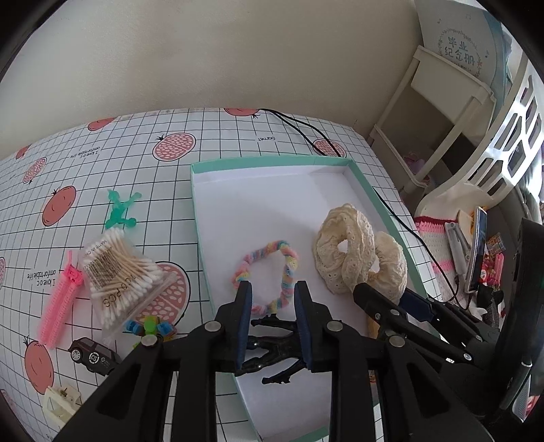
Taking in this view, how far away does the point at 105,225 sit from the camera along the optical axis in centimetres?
17.1

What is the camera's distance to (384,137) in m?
0.427

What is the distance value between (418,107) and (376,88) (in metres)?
0.135

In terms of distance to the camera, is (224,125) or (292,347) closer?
(292,347)

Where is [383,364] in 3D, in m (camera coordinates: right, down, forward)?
(0.044, 0.051, 0.061)

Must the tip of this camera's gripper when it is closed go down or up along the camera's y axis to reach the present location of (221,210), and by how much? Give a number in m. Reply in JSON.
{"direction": "up", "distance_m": 0.060}

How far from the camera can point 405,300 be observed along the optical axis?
15.1cm

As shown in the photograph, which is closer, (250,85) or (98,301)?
(98,301)

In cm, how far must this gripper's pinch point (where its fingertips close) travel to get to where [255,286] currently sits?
6.3

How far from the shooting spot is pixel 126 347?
0.132 metres

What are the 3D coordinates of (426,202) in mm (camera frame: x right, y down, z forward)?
(270, -54, 286)

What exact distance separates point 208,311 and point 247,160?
0.564 feet

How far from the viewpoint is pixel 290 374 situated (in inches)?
5.43

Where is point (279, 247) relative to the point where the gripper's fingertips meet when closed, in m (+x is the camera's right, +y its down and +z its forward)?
(0.008, -0.023, 0.052)

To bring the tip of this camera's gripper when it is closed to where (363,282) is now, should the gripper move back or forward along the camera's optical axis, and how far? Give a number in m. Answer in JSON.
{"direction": "forward", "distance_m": 0.034}

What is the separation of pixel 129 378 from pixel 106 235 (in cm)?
15.7

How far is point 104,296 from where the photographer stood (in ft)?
0.410

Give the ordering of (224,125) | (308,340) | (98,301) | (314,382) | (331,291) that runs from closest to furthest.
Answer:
(308,340)
(98,301)
(314,382)
(331,291)
(224,125)

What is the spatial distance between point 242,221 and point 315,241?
8.0cm

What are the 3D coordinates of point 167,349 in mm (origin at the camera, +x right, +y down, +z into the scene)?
(-41, 46, 66)

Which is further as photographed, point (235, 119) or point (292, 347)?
point (235, 119)

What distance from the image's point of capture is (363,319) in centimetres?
19.5

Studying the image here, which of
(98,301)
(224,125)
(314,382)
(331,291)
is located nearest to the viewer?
(98,301)

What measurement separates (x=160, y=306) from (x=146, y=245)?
66 millimetres

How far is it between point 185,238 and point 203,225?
2.3 cm

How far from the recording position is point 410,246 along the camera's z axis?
271 mm

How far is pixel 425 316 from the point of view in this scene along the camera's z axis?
0.129 metres
